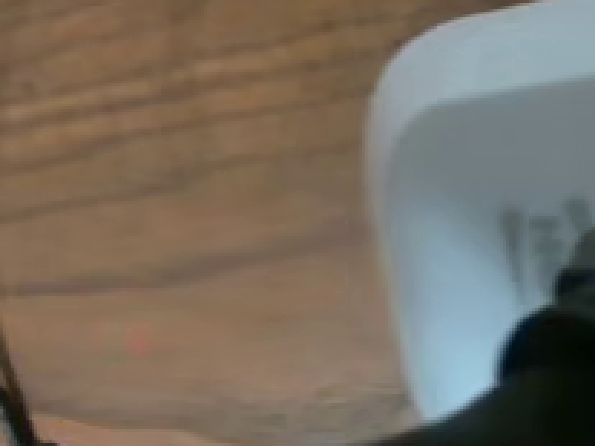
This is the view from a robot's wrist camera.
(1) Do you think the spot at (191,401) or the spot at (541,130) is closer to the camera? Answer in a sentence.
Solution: Of the spot at (191,401) and the spot at (541,130), nearest the camera position is the spot at (541,130).
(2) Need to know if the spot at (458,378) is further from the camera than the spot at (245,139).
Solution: No
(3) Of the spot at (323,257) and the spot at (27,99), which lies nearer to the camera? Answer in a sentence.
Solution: Weighing the spot at (323,257) against the spot at (27,99) for camera distance, the nearer is the spot at (323,257).
